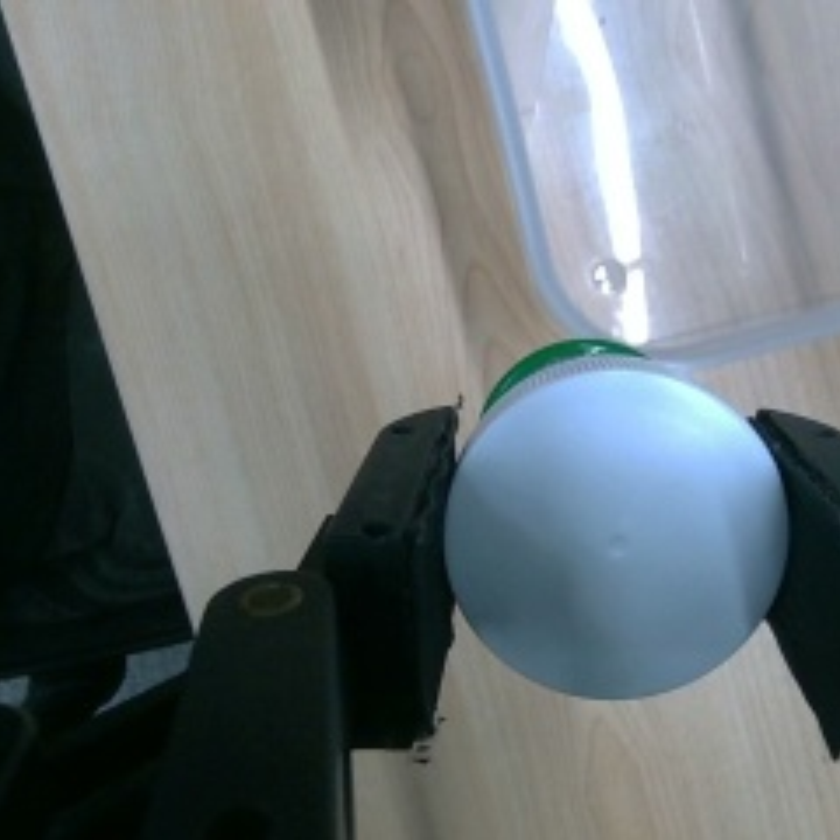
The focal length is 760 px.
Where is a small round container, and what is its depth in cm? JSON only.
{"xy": [617, 498], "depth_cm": 8.5}
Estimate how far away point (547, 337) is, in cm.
27.7
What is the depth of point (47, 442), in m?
0.351
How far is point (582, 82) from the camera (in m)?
0.270
